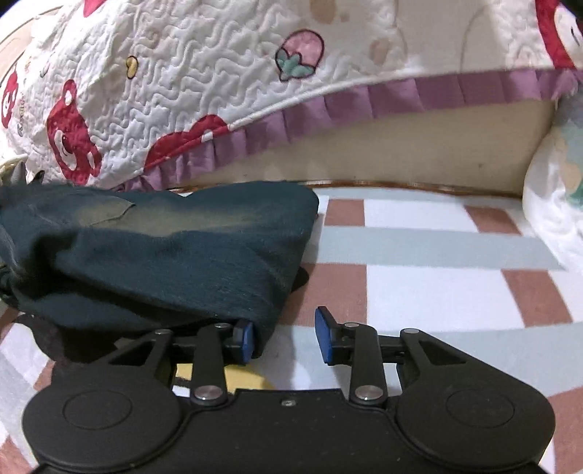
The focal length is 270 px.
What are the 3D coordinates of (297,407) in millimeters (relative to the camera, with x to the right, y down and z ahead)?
(2, 35, 54)

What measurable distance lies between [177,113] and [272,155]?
0.168m

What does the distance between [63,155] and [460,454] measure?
762 mm

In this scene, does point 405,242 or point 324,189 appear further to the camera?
point 324,189

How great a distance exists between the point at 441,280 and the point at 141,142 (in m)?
0.486

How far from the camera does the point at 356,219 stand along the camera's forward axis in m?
0.297

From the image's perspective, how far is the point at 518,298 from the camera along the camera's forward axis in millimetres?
171

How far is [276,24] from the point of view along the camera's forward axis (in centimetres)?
25.9

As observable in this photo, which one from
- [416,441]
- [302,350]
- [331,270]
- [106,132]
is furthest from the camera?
[106,132]

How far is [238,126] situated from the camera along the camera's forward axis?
1.170 feet

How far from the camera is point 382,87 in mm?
274

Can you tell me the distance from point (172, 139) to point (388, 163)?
33.6 centimetres

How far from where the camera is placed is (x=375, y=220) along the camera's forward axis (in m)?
0.292

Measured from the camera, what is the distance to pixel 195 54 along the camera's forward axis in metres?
0.299

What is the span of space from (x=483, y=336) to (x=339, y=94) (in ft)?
0.998

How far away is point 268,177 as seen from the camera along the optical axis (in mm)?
404

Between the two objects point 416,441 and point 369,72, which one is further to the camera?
point 369,72

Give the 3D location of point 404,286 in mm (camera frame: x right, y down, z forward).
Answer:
(95, 28, 207)

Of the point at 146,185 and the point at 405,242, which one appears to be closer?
the point at 405,242

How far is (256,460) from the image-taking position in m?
0.038

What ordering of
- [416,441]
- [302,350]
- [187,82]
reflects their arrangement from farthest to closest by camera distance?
[187,82], [302,350], [416,441]

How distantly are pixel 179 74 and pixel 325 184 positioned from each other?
0.282m

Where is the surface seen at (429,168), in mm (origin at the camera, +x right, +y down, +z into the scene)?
(197, -116, 333)
